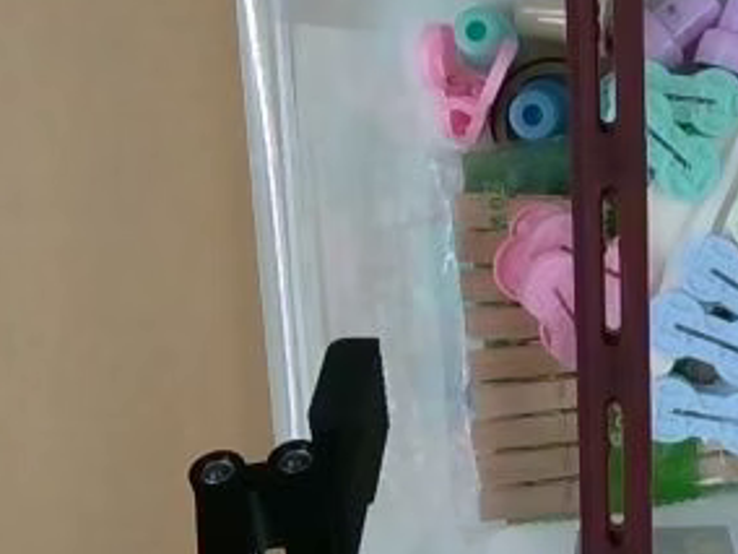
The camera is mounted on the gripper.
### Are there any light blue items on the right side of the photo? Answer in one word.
Yes

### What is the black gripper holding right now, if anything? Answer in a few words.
Nothing visible

### Can you see whether pixel (79, 237) or the spot at (300, 81) is farther from the camera?
pixel (79, 237)

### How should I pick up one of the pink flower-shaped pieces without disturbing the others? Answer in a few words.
Pinch its edges gently and lift

